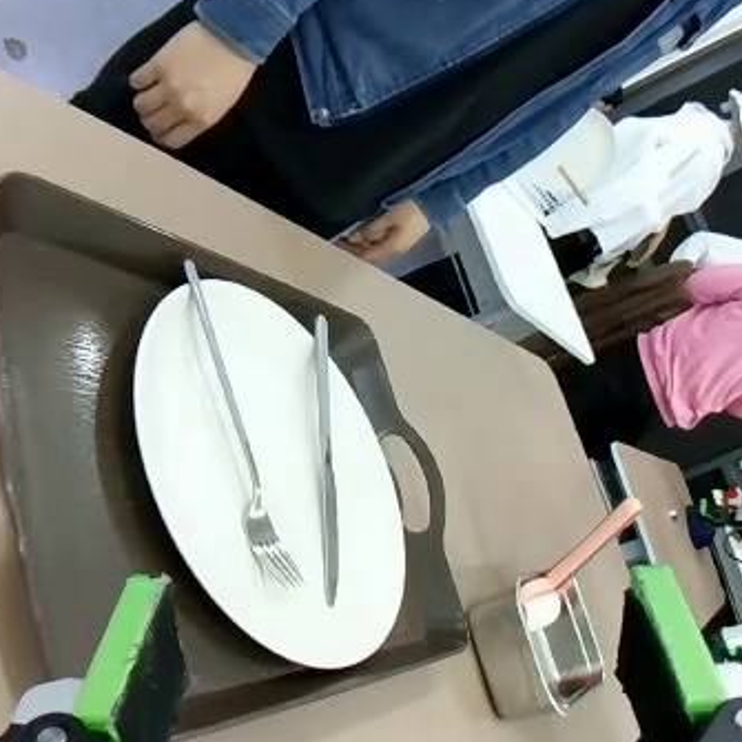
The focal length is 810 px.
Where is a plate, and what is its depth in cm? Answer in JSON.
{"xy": [275, 382], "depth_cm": 53.8}
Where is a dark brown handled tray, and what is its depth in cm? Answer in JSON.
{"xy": [49, 399], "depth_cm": 37.2}
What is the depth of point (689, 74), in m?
4.322
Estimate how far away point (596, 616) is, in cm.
98.2
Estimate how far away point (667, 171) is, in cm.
250.0
